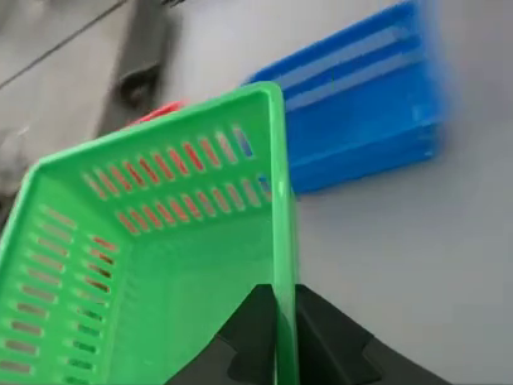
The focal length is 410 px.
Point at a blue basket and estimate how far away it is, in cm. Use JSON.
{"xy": [357, 80], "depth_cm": 34.5}
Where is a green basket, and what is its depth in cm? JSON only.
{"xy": [149, 231], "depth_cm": 20.4}
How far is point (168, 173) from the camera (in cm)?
17.7
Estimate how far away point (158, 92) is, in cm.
55.9
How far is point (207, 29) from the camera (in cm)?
54.4
